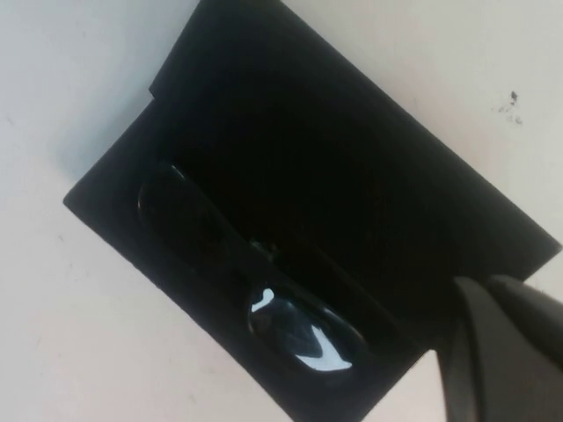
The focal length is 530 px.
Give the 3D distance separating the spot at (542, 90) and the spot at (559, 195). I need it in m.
0.053 m
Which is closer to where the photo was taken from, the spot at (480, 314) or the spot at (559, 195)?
the spot at (480, 314)
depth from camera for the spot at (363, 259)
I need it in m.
0.250 m
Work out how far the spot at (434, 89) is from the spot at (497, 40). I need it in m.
0.040 m
